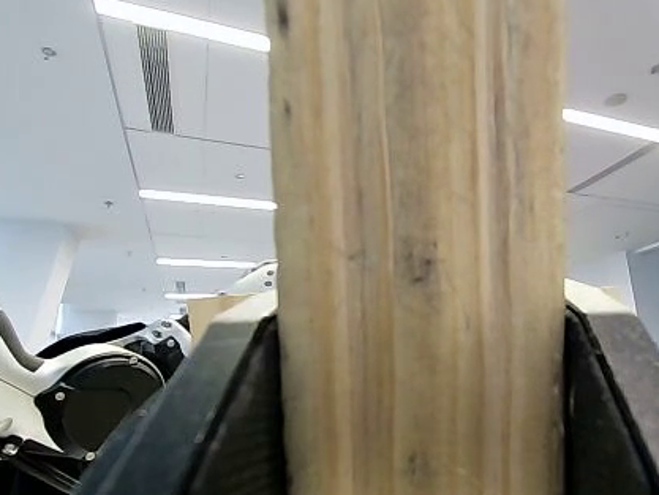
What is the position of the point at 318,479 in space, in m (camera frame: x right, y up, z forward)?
(-0.002, -0.036, 0.075)

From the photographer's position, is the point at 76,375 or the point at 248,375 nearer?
the point at 248,375

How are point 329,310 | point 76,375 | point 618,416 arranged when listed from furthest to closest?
point 76,375 > point 329,310 > point 618,416

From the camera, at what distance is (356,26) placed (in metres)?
0.072

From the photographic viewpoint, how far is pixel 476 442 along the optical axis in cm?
6.9

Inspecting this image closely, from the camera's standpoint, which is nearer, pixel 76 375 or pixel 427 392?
pixel 427 392

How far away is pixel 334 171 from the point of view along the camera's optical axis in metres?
0.072

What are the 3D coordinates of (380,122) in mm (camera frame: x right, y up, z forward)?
(8, 18, 71)

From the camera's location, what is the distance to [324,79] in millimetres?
73

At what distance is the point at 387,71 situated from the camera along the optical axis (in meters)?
0.071

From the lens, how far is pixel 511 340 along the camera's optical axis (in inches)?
2.67

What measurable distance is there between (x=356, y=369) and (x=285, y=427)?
1.5 cm

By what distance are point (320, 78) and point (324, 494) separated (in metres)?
0.063

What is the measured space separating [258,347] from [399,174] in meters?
0.032

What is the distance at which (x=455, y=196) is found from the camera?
69mm

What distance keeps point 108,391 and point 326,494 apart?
31.2cm

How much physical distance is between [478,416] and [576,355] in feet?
0.057

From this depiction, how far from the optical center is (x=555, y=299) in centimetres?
6.8

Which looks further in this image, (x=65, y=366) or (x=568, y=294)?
(x=65, y=366)

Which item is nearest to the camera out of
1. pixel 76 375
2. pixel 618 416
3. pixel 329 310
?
pixel 618 416

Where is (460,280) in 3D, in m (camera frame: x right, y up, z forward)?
(0.019, -0.005, 0.068)

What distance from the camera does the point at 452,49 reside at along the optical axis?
0.070m
